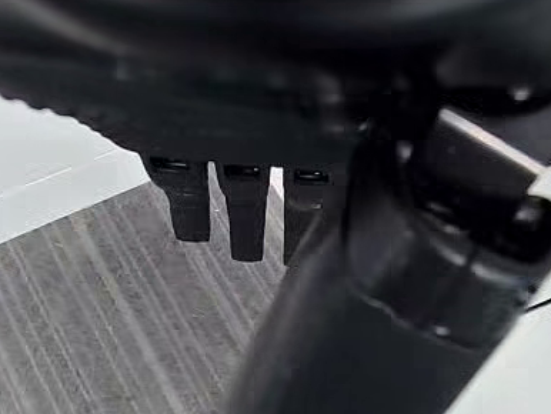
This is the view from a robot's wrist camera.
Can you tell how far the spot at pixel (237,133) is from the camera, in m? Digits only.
0.069
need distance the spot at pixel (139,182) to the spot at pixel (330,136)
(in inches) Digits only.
25.3
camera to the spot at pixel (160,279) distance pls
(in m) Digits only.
0.616
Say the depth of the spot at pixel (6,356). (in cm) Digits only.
57.6
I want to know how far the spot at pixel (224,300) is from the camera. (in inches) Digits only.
24.0
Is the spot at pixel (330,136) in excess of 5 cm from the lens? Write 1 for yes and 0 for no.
1
